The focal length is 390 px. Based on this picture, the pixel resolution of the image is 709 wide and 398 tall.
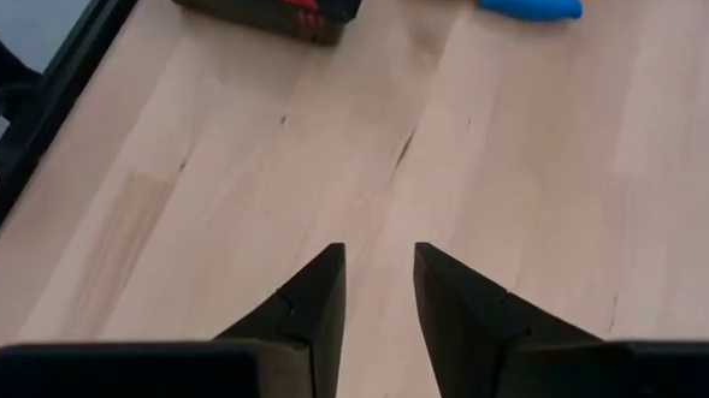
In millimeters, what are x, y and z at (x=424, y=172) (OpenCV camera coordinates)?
(49, -19, 277)

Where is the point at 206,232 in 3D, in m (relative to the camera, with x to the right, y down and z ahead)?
(-0.098, 0.022, 0.258)

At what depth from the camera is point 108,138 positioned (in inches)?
10.63

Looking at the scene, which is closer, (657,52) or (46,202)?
(46,202)

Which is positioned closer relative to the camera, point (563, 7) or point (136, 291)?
point (136, 291)

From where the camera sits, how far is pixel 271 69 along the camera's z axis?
0.951ft

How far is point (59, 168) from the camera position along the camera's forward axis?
0.863 ft

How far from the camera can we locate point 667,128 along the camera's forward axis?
0.296m

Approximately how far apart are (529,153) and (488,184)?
0.040 m

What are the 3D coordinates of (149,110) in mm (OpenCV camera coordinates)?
(-147, -64, 277)

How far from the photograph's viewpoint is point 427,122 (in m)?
0.286

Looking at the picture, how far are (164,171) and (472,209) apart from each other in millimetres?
214

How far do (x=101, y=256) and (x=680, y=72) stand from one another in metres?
0.445

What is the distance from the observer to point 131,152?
0.268m

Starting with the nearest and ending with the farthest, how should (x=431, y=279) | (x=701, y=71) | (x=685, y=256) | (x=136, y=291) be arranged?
(x=431, y=279)
(x=136, y=291)
(x=685, y=256)
(x=701, y=71)

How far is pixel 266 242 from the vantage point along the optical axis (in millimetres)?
258

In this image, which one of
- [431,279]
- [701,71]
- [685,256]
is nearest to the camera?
[431,279]

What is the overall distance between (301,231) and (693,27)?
35.4 cm

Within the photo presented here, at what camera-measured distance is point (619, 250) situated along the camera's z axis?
10.67 inches

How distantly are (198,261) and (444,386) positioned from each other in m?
0.207

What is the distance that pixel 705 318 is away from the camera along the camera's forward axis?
263 mm

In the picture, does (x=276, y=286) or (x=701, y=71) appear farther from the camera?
(x=701, y=71)

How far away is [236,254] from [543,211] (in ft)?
0.694
